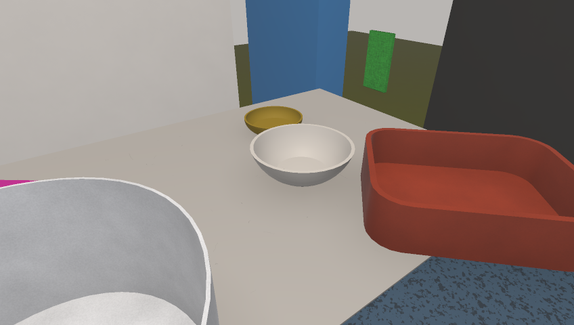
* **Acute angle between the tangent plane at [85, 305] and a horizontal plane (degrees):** 0
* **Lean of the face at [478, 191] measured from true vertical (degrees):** 90
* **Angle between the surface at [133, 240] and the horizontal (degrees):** 86
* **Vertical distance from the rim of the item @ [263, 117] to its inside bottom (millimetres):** 13
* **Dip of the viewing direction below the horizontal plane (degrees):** 31
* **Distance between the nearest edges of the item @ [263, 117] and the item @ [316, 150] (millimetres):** 24
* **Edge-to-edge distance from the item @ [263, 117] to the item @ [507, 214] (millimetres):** 93
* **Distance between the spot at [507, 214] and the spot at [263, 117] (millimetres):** 279
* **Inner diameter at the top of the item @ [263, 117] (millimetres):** 65
